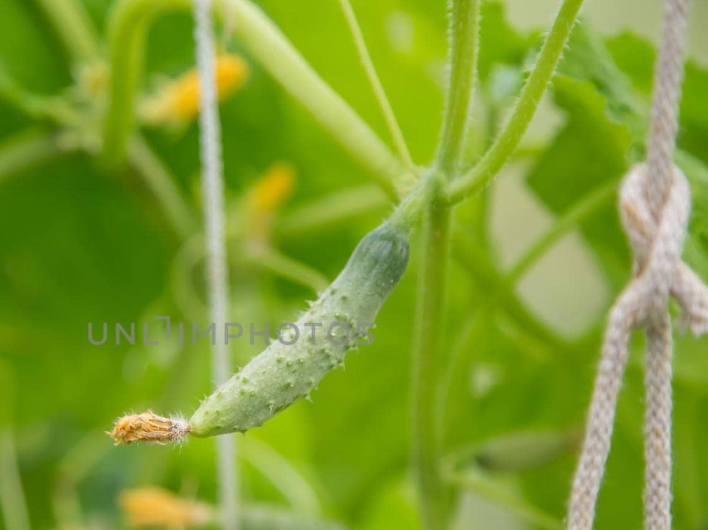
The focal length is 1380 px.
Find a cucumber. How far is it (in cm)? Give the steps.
Position in the image: (312, 339)
Edge pixels: (198, 435), (407, 242)
Size in pixels = √((407 - 198)² + (435 - 242)²) = 284 px
Real size ≈ 4.9 cm
Distance = focal length · real size / size in pixels = 1380 · 4.9 / 284 = 23.8 cm
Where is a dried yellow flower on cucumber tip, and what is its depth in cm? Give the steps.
Position in the image: (149, 429)
Edge pixels: (104, 433), (190, 428)
Size in pixels = √((190 - 104)² + (433 - 428)²) = 86 px
Real size ≈ 1.4 cm
Distance = focal length · real size / size in pixels = 1380 · 1.4 / 86 = 22.5 cm
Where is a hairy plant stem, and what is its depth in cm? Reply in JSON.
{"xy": [429, 398], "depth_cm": 31.2}
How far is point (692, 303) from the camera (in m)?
0.249
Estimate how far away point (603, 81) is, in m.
0.322
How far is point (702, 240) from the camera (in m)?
0.306
